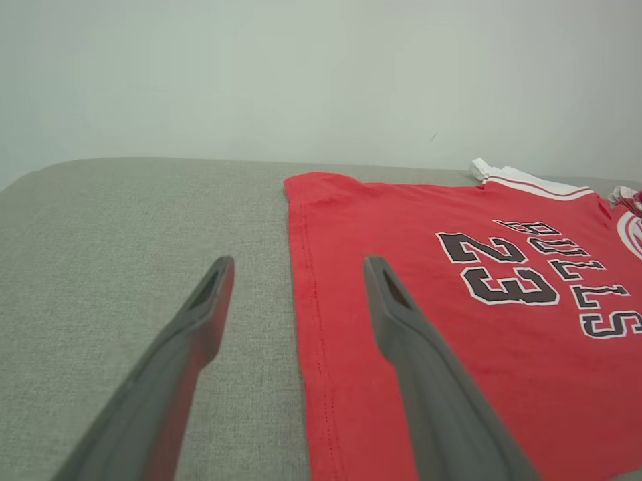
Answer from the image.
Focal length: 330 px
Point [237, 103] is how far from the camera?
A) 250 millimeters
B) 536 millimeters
B) 536 millimeters
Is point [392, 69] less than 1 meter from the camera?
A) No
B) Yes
B) Yes
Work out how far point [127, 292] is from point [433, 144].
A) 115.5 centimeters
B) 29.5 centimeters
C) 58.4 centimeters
C) 58.4 centimeters
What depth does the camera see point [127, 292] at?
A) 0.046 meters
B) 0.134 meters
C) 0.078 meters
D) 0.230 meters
D) 0.230 meters
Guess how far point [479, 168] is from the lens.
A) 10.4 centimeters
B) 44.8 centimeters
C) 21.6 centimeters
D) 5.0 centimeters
B) 44.8 centimeters
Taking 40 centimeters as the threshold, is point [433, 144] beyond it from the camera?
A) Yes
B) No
A) Yes
